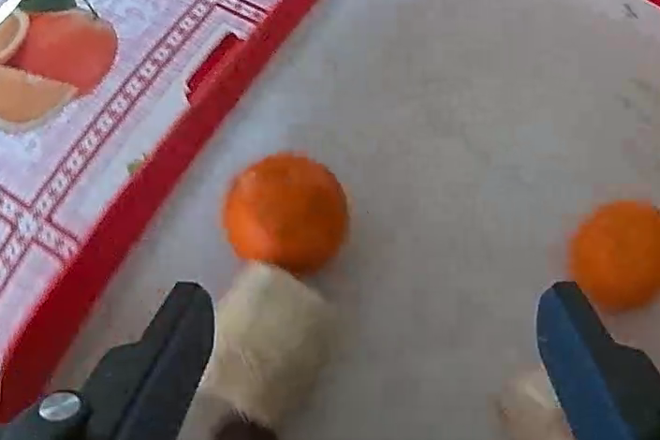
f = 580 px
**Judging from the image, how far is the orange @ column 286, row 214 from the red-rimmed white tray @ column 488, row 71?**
About 11.7 cm.

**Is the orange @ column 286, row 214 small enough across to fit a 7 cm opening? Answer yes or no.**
yes

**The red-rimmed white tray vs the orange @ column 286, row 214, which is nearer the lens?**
the orange

